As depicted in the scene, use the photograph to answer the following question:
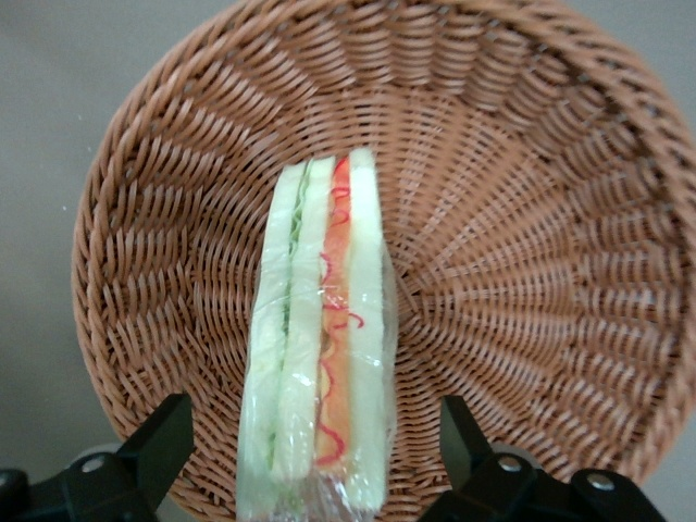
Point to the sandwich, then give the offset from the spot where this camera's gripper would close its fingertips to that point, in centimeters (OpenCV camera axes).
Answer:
(321, 336), offset (0.2, -2.8, -1.5)

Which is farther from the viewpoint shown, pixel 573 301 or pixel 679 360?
pixel 573 301

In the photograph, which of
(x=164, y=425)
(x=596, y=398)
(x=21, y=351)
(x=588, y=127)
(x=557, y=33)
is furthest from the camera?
(x=21, y=351)

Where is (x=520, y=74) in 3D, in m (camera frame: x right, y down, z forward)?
(0.073, -0.083, 0.181)

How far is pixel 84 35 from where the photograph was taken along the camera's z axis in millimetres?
226

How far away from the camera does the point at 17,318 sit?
26.4 cm

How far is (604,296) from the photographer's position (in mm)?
216

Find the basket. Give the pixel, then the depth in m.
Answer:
[522, 216], 0.216 m

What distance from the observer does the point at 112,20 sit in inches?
8.80

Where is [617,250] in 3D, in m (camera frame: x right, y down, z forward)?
(0.130, -0.008, 0.205)

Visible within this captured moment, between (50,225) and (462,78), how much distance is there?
246 millimetres

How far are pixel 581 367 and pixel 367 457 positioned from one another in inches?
5.96

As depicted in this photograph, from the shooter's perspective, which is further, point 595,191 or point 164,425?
point 595,191

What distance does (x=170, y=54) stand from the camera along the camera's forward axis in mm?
173

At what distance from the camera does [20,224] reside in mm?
251

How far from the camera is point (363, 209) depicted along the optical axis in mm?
171

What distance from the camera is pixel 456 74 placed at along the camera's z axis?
0.20m

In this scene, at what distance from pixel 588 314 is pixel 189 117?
22.4 cm

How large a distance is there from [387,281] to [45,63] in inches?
8.87
